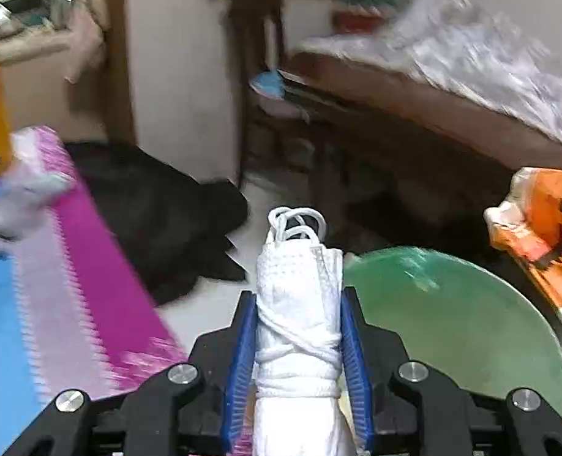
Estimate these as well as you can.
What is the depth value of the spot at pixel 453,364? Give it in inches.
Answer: around 14.2 in
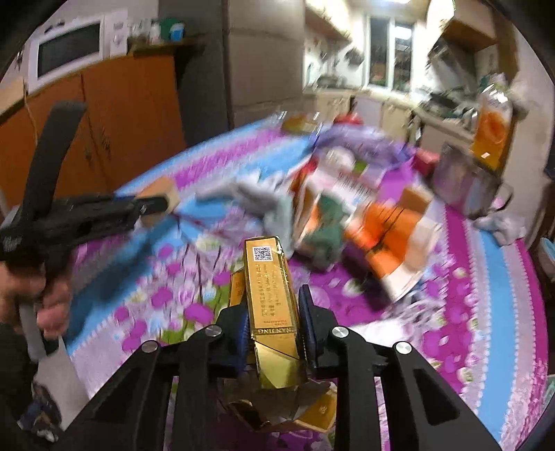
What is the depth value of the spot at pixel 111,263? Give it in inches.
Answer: around 7.8 in
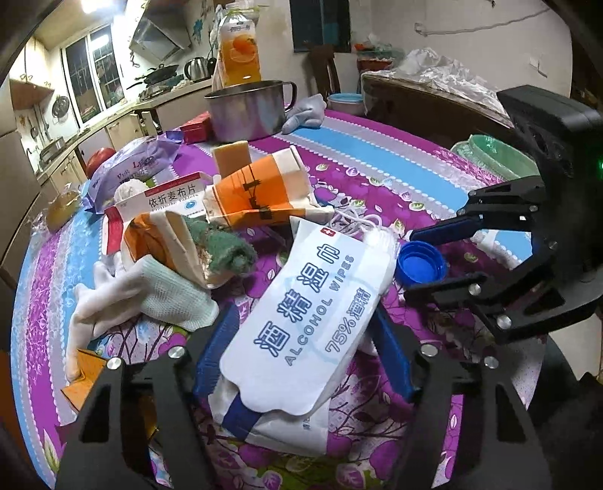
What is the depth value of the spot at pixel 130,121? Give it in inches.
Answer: around 68.4 in
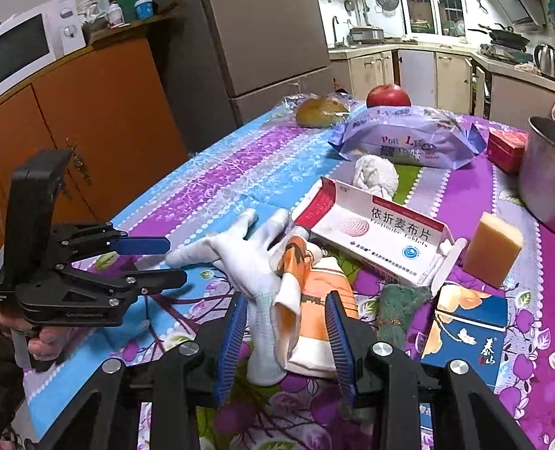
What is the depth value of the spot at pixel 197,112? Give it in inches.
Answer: around 33.6 in
